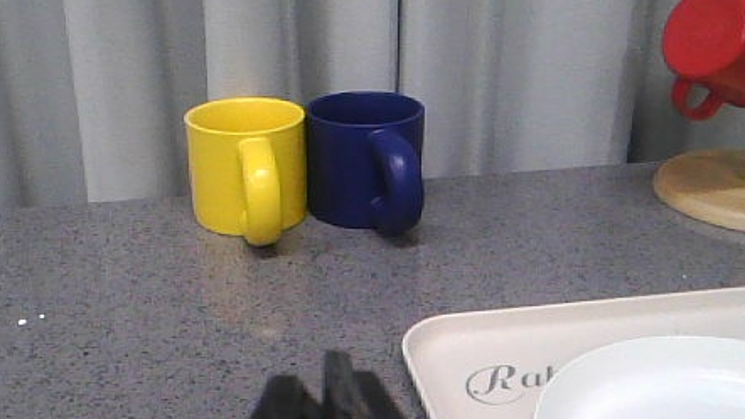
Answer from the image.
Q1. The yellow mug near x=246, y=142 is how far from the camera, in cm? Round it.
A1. I'd estimate 57cm.

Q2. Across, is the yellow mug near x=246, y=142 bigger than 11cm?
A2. No

